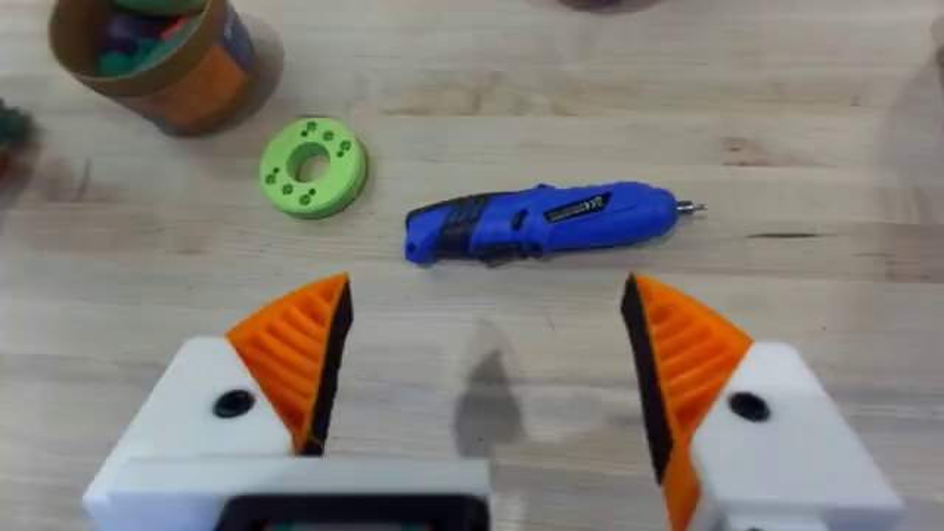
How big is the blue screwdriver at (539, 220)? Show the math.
True size ≈ 22.2 cm
Edge pixels: (406, 237), (691, 201)
Size in the image = √((691 - 406)² + (237 - 201)²) = 287 px
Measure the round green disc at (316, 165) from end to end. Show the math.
True size ≈ 8.7 cm
Edge pixels: (276, 206), (350, 132)
Size in the image = √((350 - 276)² + (206 - 132)²) = 105 px
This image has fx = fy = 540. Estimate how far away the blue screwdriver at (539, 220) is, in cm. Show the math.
Distance from the camera = focal length × true size / size in the image = 540 × 22.2 / 287 = 41.8 cm
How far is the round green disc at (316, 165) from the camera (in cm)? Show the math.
Distance from the camera = focal length × true size / size in the image = 540 × 8.7 / 105 = 44.7 cm
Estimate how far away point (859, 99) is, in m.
0.438
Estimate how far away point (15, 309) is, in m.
0.466
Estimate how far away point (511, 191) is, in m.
0.448
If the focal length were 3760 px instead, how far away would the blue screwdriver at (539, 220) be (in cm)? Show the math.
Distance from the camera = focal length × true size / size in the image = 3760 × 22.2 / 287 = 290.8 cm
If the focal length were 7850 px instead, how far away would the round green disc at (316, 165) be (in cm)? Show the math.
Distance from the camera = focal length × true size / size in the image = 7850 × 8.7 / 105 = 650.4 cm
